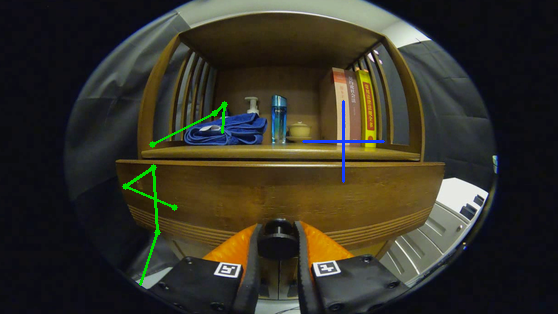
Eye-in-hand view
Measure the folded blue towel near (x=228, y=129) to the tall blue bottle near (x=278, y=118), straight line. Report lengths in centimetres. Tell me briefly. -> Roughly 23.0 centimetres in a straight line.
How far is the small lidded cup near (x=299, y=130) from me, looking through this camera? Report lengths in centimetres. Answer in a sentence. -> Its depth is about 47.8 centimetres.
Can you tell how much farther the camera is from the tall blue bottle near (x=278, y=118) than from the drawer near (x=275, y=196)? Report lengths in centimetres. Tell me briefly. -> 34.6 centimetres behind.
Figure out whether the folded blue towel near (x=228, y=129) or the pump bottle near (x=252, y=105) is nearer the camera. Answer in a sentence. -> I'd say the folded blue towel.
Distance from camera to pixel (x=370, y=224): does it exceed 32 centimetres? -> No.
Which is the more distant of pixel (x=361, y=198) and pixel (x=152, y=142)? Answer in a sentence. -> Pixel (x=152, y=142) is the farther one.
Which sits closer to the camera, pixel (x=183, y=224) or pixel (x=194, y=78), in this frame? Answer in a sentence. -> The closer one is pixel (x=183, y=224).
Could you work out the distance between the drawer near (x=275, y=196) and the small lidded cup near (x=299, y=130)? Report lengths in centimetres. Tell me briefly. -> About 36.1 centimetres apart.
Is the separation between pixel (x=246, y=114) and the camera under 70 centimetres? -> Yes.
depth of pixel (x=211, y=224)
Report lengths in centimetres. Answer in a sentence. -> The camera is 15.8 centimetres from pixel (x=211, y=224).
